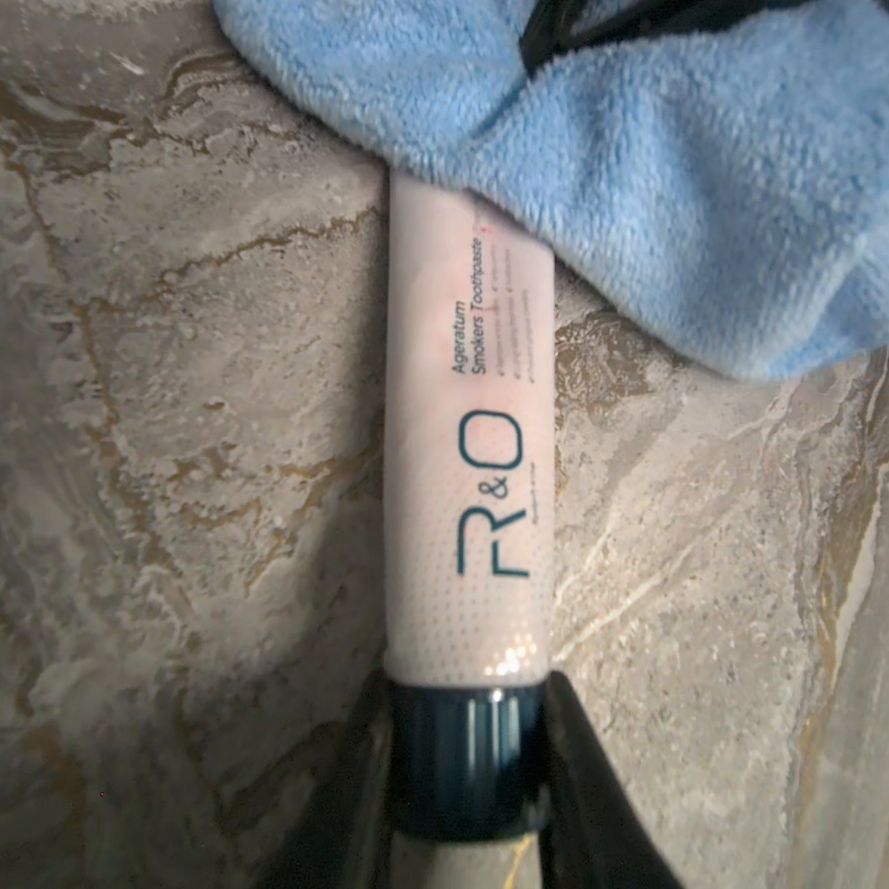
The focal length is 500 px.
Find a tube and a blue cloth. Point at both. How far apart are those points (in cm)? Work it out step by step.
Tube: at (471, 272), depth ≈ 11.1 cm
Blue cloth: at (708, 164), depth ≈ 11.7 cm
Offset in the image plane ≈ 6.1 cm
Depth offset = 11.7 - 11.1 = 0.6 cm
Distance = √(offset in the image plane² + depth offset²) = √(6.1² + 0.6²) = 6.1 cm
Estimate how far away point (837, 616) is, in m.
0.14
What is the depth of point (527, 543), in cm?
9.1
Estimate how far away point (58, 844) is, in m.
0.09
